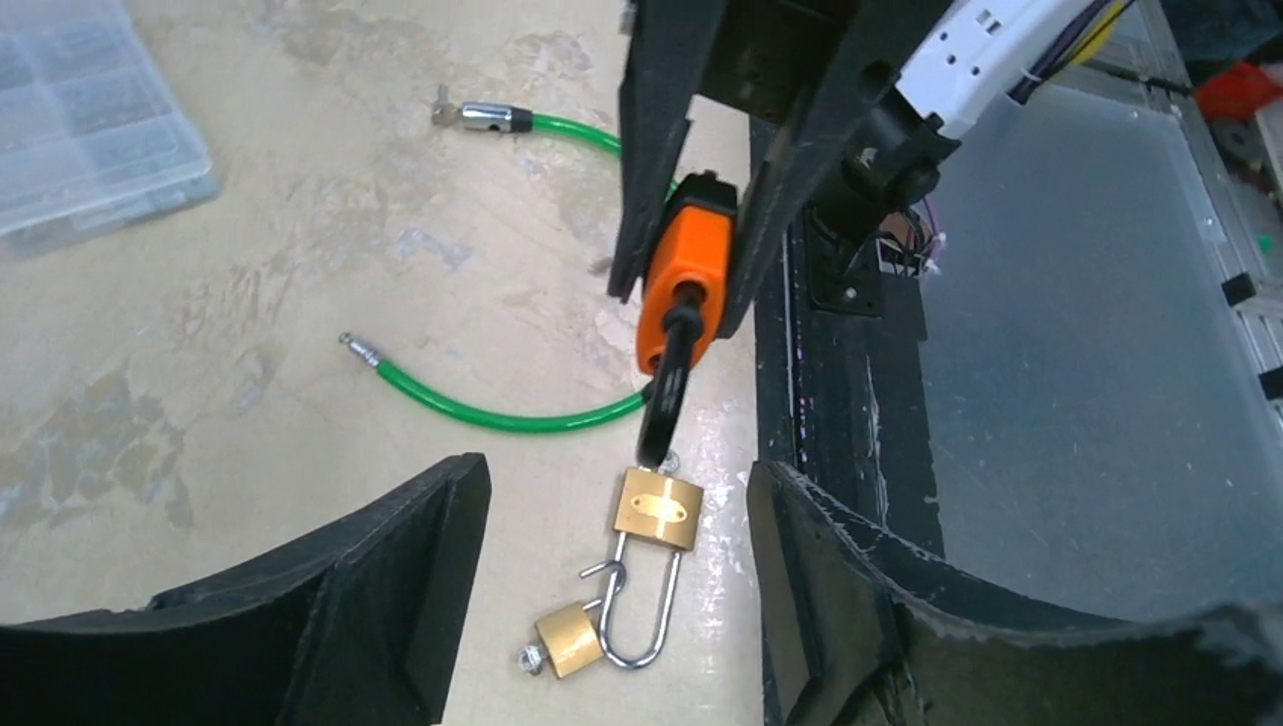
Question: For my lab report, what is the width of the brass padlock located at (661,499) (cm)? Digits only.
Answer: 5.6

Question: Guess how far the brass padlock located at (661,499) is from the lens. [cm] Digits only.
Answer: 44.6

